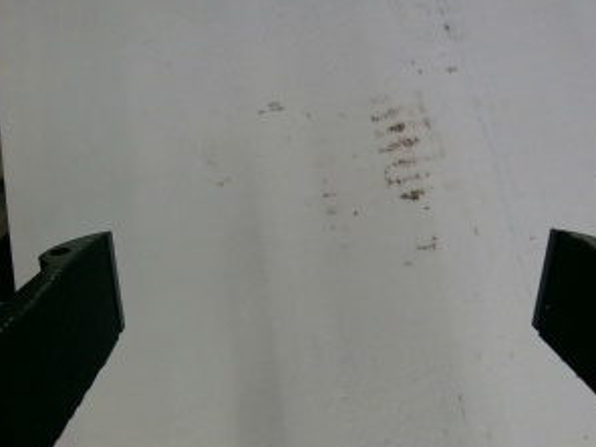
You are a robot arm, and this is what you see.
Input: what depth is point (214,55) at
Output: 28 centimetres
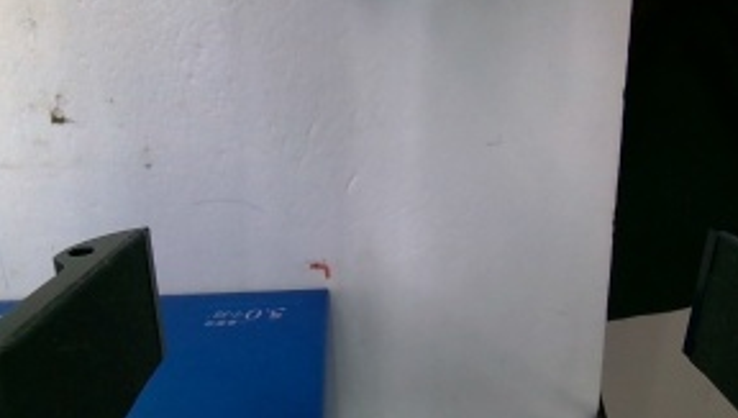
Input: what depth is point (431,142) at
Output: 26 centimetres
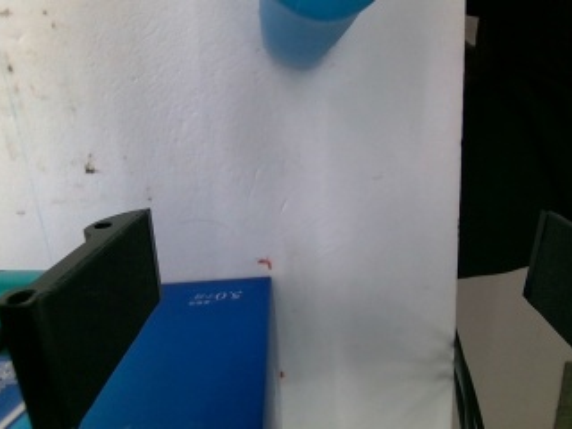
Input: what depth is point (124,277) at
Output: 8 centimetres
